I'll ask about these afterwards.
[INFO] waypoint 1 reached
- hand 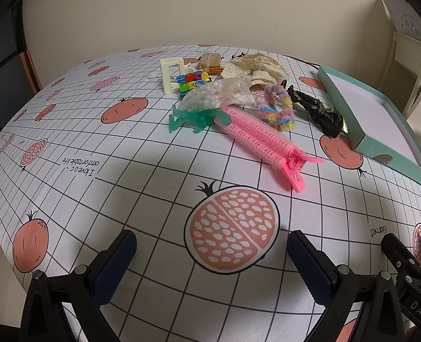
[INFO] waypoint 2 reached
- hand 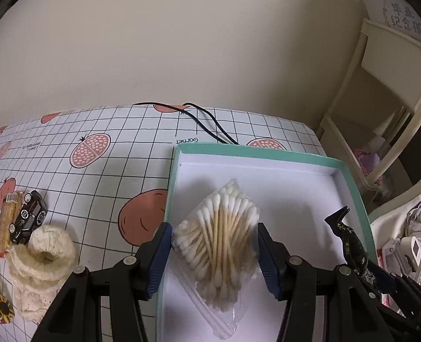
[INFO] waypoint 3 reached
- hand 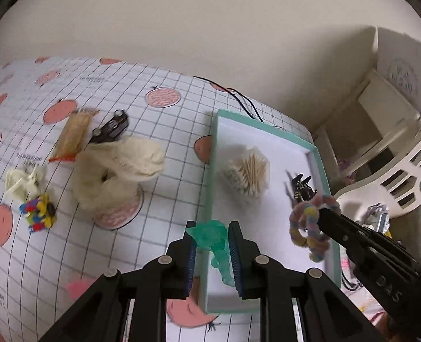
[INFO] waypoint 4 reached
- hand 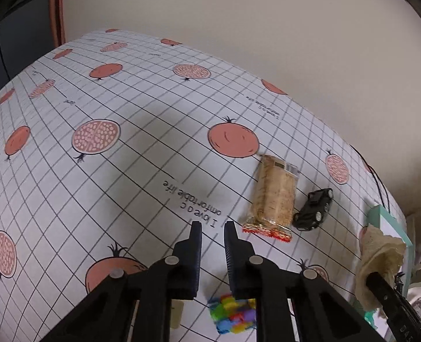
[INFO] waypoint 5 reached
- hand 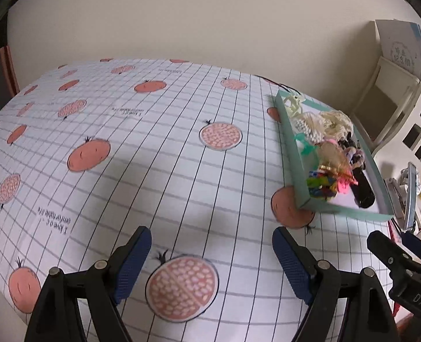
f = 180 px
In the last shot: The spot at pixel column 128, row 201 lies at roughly 18.0 cm from the camera.
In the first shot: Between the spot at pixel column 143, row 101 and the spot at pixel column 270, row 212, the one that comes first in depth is the spot at pixel column 270, row 212.
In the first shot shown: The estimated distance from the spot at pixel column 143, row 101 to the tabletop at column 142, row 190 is 15.3 cm.
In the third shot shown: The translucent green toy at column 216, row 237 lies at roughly 12.0 cm from the camera.
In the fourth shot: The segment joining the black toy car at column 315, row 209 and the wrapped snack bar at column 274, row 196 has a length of 5.5 cm.
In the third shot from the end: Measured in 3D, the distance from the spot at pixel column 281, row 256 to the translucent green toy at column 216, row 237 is 15.3 cm.
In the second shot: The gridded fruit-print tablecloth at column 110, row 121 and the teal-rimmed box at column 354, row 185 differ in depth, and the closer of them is the teal-rimmed box.
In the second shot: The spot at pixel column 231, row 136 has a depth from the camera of 25.6 cm.
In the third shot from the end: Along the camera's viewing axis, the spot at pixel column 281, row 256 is 21.5 cm out.
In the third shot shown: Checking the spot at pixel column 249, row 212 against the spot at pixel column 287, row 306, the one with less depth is the spot at pixel column 287, row 306.
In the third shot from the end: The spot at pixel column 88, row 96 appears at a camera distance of 25.2 cm.
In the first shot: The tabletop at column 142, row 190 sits 13.6 cm from the camera.
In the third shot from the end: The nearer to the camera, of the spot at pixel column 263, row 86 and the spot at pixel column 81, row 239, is the spot at pixel column 81, row 239.
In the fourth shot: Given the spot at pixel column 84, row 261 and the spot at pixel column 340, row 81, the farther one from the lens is the spot at pixel column 340, row 81.
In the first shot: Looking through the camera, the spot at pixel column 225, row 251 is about 10.7 cm away.
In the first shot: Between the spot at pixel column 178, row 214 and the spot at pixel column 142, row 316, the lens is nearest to the spot at pixel column 142, row 316.
